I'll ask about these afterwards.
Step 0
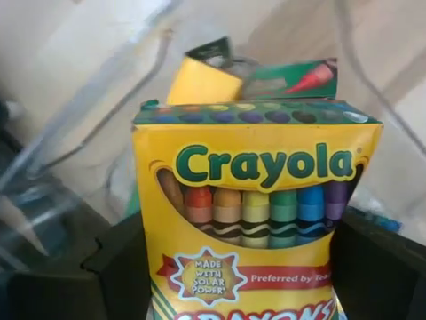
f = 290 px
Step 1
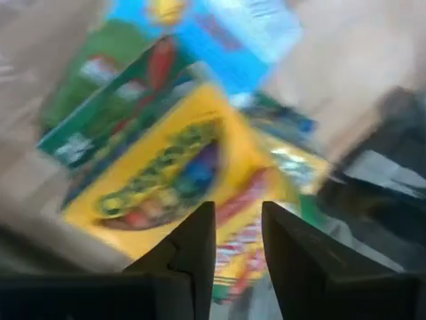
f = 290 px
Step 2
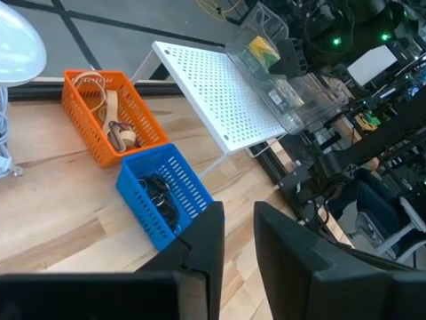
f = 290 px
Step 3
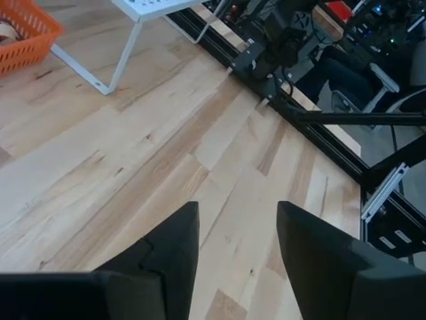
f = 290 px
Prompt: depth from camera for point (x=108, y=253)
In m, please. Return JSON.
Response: {"estimate_m": 0.297}

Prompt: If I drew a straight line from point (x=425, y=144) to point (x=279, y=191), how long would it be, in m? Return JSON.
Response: {"estimate_m": 0.338}

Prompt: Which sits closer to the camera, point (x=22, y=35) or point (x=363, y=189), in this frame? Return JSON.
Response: {"estimate": "point (x=22, y=35)"}

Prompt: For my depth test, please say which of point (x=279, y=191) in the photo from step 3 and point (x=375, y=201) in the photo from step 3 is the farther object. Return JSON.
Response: {"estimate": "point (x=375, y=201) in the photo from step 3"}

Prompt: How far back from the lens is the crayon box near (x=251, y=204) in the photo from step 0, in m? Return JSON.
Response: {"estimate_m": 0.077}

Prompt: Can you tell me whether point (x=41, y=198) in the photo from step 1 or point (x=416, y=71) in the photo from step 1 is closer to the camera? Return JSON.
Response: {"estimate": "point (x=41, y=198) in the photo from step 1"}

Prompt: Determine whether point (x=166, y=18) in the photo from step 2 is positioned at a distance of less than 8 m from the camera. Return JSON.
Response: {"estimate": true}

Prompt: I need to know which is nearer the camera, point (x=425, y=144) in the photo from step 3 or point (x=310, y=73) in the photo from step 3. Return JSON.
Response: {"estimate": "point (x=425, y=144) in the photo from step 3"}

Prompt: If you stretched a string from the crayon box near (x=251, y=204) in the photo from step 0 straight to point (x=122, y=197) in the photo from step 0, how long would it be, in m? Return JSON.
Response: {"estimate_m": 0.159}

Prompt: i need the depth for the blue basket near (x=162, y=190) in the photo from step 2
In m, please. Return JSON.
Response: {"estimate_m": 0.450}

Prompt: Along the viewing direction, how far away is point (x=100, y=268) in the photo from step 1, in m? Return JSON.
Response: {"estimate_m": 0.192}

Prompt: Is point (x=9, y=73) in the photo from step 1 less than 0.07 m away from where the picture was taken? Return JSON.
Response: {"estimate": false}

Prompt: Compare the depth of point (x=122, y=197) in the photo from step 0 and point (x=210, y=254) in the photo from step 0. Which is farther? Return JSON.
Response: {"estimate": "point (x=122, y=197) in the photo from step 0"}

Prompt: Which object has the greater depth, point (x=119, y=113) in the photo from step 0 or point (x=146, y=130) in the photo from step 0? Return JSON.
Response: {"estimate": "point (x=119, y=113) in the photo from step 0"}

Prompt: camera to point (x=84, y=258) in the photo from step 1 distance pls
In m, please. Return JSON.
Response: {"estimate_m": 0.184}

